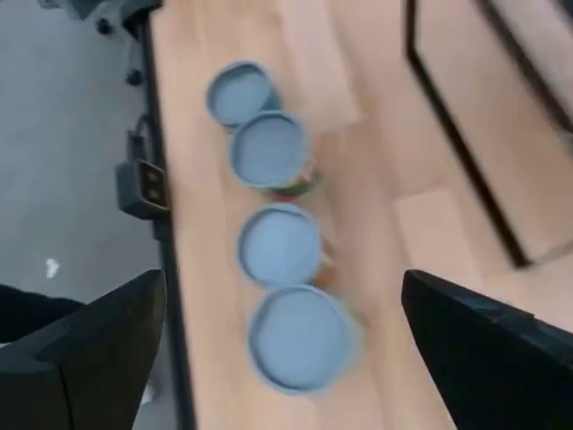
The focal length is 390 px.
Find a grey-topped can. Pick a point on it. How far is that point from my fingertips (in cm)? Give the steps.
Where the fingertips would meet: at (290, 284), depth: about 10.9 cm
Grey-topped can: at (241, 93), depth: about 35.9 cm
Ahead = object depth - fingertip depth = 35.9 - 10.9 = 25.0 cm
Right of the fingertips: about -2.1 cm
Down from the fingertips: about -13.3 cm
Total distance = sqrt(ahead^2 + right^2 + down^2) = sqrt(25.0^2 + (-2.1)^2 + (-13.3)^2) = 28.4 cm
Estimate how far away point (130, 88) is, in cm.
161.8
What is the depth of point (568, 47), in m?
0.292
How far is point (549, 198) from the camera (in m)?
0.271
